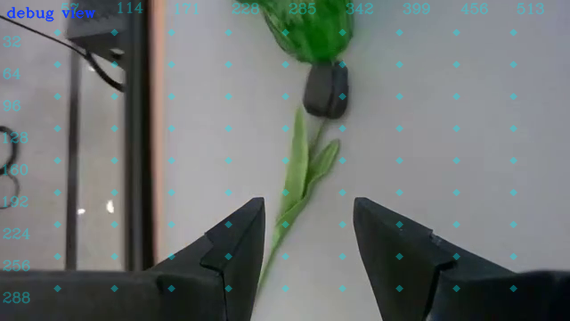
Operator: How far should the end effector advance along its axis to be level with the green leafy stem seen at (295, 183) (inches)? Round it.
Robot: 5
